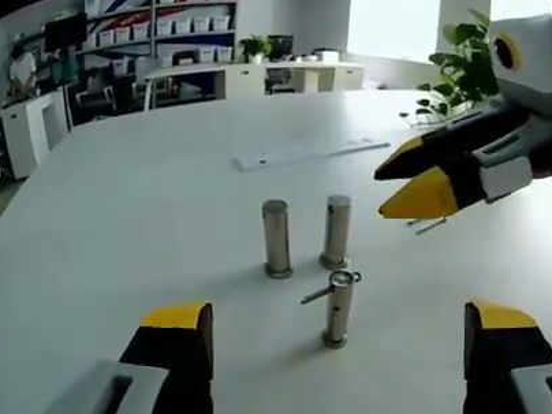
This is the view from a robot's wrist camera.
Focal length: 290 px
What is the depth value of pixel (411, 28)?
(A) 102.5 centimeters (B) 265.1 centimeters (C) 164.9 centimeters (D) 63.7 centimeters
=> B
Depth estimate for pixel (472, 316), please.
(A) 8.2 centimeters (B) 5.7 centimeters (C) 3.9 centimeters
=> A
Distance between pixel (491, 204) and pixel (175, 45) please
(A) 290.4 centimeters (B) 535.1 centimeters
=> B
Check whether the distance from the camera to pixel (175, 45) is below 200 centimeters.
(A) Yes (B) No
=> B
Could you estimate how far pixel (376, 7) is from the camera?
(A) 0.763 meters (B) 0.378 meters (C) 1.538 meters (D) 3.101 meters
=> D
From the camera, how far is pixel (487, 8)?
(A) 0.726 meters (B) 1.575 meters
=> B
